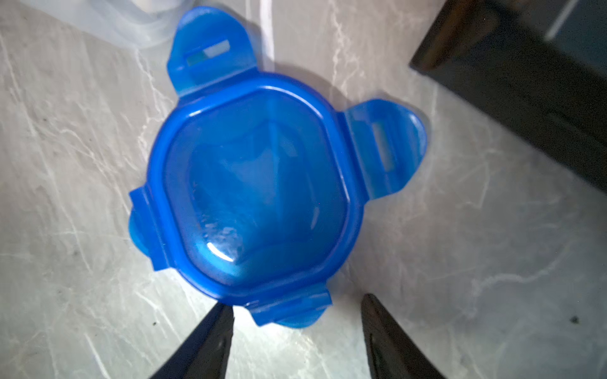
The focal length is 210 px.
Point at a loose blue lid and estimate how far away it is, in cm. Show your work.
Position in the image: (256, 191)
Edges: (198, 289), (304, 84)
Apparent size = √((304 - 198)² + (289 - 84)²) = 231 px
Actual size ≈ 8.6 cm
Distance from the camera = focal length · actual size / apparent size = 210 · 8.6 / 231 = 7.8 cm
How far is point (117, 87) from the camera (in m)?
0.092
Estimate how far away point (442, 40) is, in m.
0.072
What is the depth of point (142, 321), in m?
0.110
